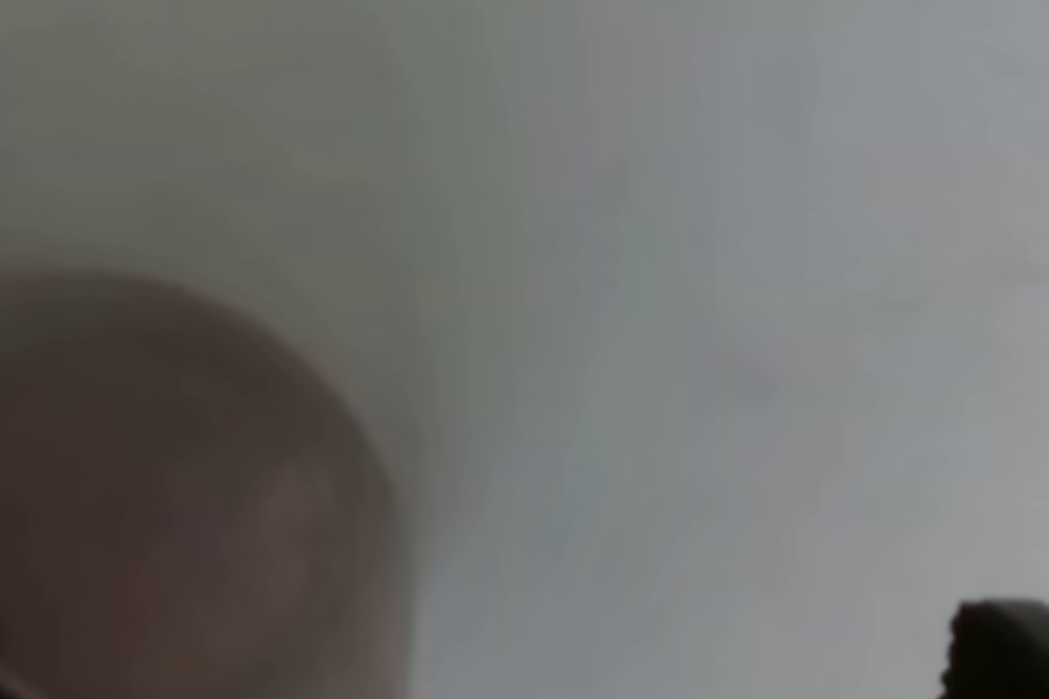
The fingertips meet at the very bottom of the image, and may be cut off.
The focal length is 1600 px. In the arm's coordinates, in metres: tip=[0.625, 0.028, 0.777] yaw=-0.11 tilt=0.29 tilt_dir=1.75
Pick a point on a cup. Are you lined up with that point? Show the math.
Cup: at (168, 544)
Going straight down, the gripper lands at: (428, 533)
Offset right in the image ≈ -0.027 m
Offset up in the image ≈ -0.003 m
Image right, in the arm's axes = (cos(yaw), sin(yaw)) = (cos(-0.11), sin(-0.11)) = (0.994, -0.110)
Image up, in the arm's axes = (-sin(yaw), cos(yaw)) = (0.110, 0.994)
Move = offset right × image right + offset up × image up = -0.027 × (0.994, -0.110) + (-0.003) × (0.110, 0.994) = (-0.027, 0.000) m
Goal = tip + move = (0.625, 0.028) + (-0.027, 0.000) = (0.598, 0.028) m
Length of the move = √((-0.027)² + 0.000²) = 0.027 m
Lined up (within 0.02 m)? 0.027 ≥ 0.02, so no
